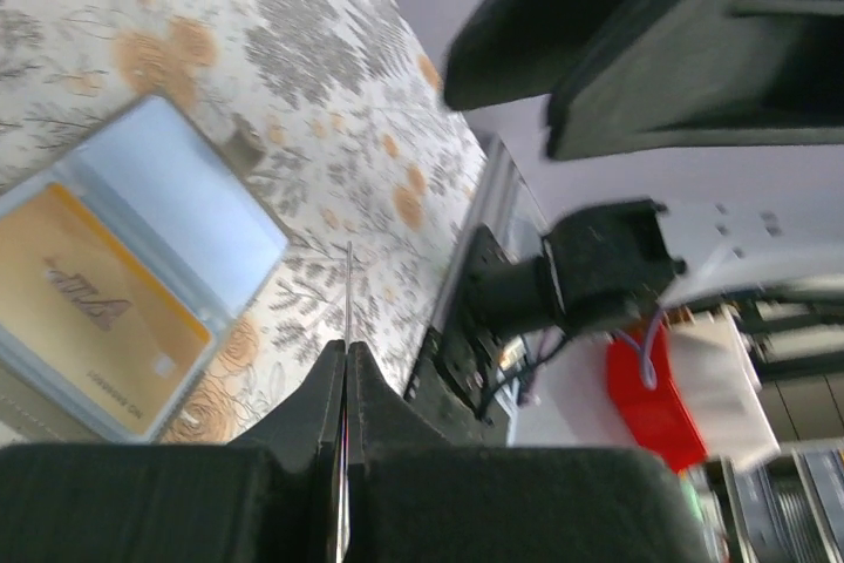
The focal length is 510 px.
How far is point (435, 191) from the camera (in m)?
0.464
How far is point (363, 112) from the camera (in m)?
0.407
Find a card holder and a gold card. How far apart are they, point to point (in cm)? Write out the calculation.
Card holder: at (68, 299), depth ≈ 17.7 cm
Gold card: at (47, 272), depth ≈ 17.4 cm
Gap in the image plane ≈ 1.1 cm
Depth gap = 17.7 − 17.4 = 0.3 cm
Total distance = √(gap in the image plane² + depth gap²) = √(1.1² + 0.3²) = 1.1 cm
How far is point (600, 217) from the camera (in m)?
0.357
